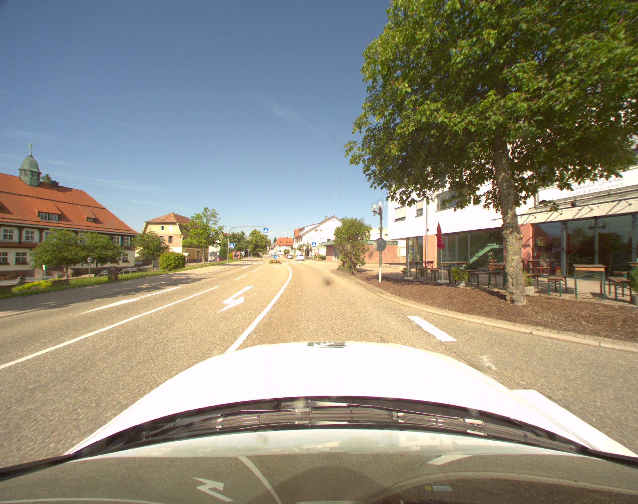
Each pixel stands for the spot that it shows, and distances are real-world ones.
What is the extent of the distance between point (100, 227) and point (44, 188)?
411 inches

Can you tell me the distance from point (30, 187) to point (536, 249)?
69.9 metres

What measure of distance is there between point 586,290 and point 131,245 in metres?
63.5

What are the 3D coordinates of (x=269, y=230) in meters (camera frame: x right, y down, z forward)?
(-9.41, -3.45, 41.28)

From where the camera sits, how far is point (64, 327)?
4988mm

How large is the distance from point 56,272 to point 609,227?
66944mm

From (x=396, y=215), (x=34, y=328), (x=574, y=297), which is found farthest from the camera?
(x=396, y=215)

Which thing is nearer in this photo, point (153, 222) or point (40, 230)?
point (40, 230)

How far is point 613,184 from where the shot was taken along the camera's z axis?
28.3ft

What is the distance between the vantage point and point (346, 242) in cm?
1546

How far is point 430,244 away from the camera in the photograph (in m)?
17.8

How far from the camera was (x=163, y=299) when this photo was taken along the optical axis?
25.9 ft

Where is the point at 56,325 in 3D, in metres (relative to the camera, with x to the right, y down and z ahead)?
(-5.69, 1.58, 5.09)

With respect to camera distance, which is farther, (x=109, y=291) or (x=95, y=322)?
(x=109, y=291)

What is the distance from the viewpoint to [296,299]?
7.58 metres

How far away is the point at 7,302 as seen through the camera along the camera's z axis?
7271mm

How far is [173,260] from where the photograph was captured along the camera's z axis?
26033 millimetres

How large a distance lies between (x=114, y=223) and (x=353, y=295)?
63058 millimetres

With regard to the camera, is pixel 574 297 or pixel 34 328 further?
pixel 574 297

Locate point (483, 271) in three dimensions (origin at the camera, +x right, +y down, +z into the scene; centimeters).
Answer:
(550, 72, 822)

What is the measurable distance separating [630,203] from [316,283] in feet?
39.0

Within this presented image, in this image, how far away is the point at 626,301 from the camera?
5.19 metres

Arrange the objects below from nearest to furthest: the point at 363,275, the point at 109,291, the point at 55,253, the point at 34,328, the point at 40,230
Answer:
the point at 34,328
the point at 109,291
the point at 363,275
the point at 55,253
the point at 40,230
